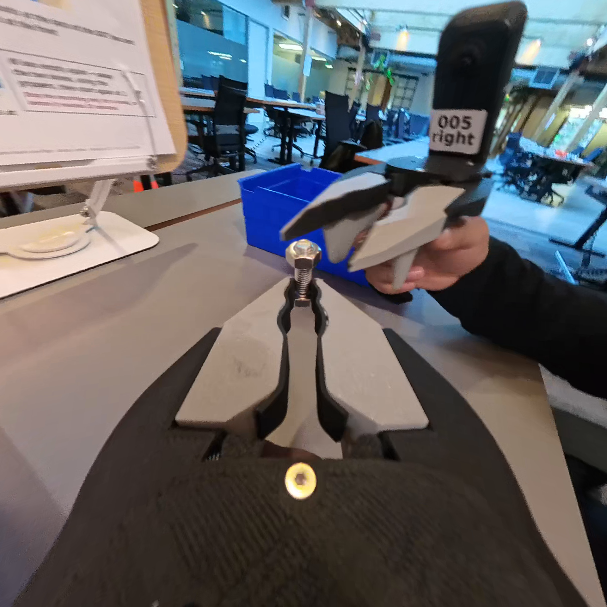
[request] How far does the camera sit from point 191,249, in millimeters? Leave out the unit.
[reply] 399
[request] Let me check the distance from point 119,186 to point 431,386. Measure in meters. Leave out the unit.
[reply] 3.44
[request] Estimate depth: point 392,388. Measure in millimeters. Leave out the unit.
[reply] 73
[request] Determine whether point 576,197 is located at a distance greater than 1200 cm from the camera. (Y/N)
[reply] N
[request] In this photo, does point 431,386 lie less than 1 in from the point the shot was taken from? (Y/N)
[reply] N
